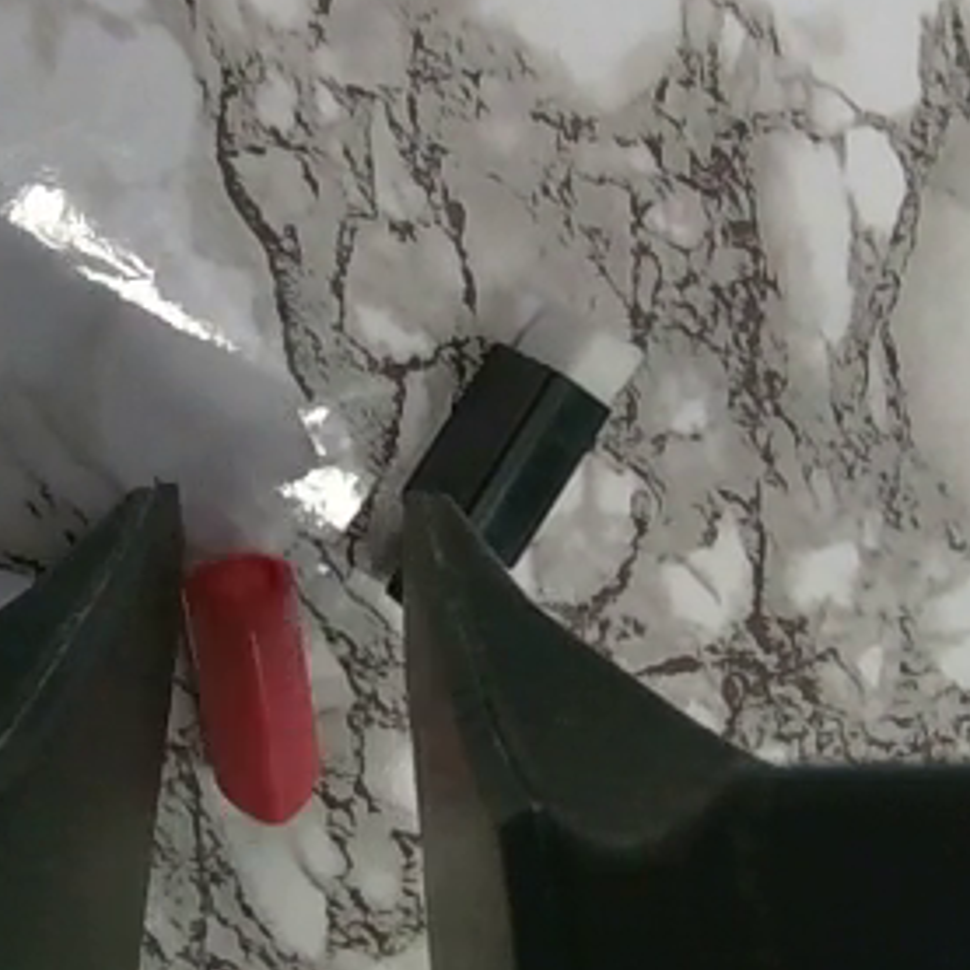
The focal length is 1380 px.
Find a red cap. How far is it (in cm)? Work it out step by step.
Position in the image: (257, 719)
Endpoints: (201, 696), (305, 681)
Size in pixels = √((305 - 201)² + (696 - 681)²) = 105 px
Real size ≈ 1.2 cm
Distance = focal length · real size / size in pixels = 1380 · 1.2 / 105 = 15.8 cm
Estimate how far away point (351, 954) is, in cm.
18.6
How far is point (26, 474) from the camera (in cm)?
14.5
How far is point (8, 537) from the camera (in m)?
0.146
